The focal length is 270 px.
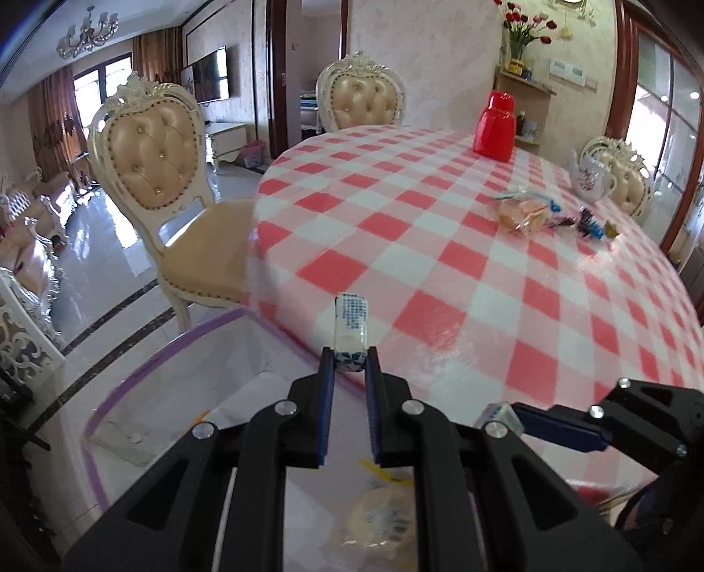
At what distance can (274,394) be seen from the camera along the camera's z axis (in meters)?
0.306

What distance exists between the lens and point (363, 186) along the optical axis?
0.448 meters

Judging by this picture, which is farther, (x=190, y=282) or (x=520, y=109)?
(x=520, y=109)

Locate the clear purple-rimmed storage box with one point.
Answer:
(145, 374)

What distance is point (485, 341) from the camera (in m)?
0.225

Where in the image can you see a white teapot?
[590, 175]

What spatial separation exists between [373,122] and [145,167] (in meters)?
1.121

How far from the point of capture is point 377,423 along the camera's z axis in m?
0.076

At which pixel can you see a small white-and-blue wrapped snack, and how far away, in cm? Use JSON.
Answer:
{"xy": [350, 325], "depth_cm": 12.4}

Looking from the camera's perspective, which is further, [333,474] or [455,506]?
[333,474]

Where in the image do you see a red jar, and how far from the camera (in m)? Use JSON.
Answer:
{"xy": [494, 128], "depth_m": 0.645}

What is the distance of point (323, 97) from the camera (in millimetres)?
1074

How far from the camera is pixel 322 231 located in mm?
337

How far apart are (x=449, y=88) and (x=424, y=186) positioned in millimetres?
1251

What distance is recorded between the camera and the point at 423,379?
199 millimetres

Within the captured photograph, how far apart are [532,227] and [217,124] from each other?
3788mm

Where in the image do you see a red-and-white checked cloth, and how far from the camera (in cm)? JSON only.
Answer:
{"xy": [440, 229], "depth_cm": 35.9}

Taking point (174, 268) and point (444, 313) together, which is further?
point (174, 268)

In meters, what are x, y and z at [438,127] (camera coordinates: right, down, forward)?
(0.526, -0.973, 1.358)

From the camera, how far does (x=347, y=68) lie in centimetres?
106.5

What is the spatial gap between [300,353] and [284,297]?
0.059 meters

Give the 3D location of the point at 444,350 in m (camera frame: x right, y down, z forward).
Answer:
(0.080, 0.051, 0.218)
